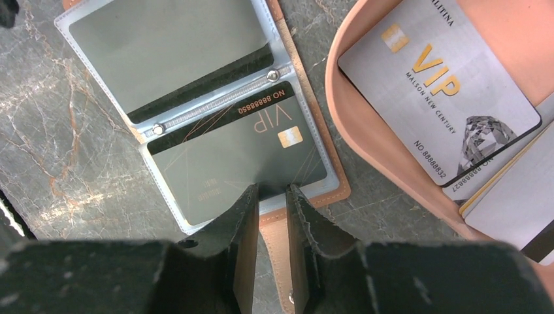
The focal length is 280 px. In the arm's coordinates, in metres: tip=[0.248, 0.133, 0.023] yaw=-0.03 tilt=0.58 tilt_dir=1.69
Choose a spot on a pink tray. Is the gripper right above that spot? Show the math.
Pink tray: at (338, 104)
Spot straight below the gripper: (274, 181)
Gap right in the image ~ 0.029 m
Gap up in the image ~ 0.047 m
Image right, in the arm's axes = (cos(yaw), sin(yaw)) = (cos(-0.03), sin(-0.03)) = (1.000, -0.030)
Image up, in the arm's axes = (-sin(yaw), cos(yaw)) = (0.030, 1.000)
Move = gap right * image right + gap up * image up = 0.029 * (1.000, -0.030) + 0.047 * (0.030, 1.000) = (0.030, 0.046) m
Goal = tip + move = (0.248, 0.133) + (0.030, 0.046) = (0.278, 0.179) m
Length of the move = sqrt(0.030**2 + 0.046**2) = 0.055 m
Lined up (within 0.02 m)? 0.055 >= 0.02, so no
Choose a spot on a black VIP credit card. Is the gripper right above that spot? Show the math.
Black VIP credit card: at (235, 154)
Spot straight below the gripper: (274, 181)
Gap right in the image ~ -0.022 m
Gap up in the image ~ 0.016 m
Image right, in the arm's axes = (cos(yaw), sin(yaw)) = (cos(-0.03), sin(-0.03)) = (1.000, -0.030)
Image up, in the arm's axes = (-sin(yaw), cos(yaw)) = (0.030, 1.000)
Move = gap right * image right + gap up * image up = -0.022 * (1.000, -0.030) + 0.016 * (0.030, 1.000) = (-0.022, 0.017) m
Goal = tip + move = (0.248, 0.133) + (-0.022, 0.017) = (0.226, 0.150) m
Length of the move = sqrt((-0.022)**2 + 0.017**2) = 0.028 m
Lined up (within 0.02 m)? 0.028 >= 0.02, so no
